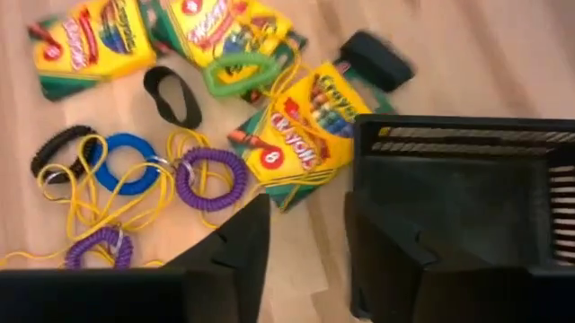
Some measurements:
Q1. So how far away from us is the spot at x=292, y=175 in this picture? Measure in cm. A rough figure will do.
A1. 21 centimetres

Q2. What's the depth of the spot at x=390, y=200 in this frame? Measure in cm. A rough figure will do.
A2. 21 centimetres

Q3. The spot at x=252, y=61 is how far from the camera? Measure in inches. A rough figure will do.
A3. 9 inches

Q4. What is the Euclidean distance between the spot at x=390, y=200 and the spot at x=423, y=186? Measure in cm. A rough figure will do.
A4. 3 centimetres

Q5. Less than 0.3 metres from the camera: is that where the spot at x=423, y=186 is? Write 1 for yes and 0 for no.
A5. 1

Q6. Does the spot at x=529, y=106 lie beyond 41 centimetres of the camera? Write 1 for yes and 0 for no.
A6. 0

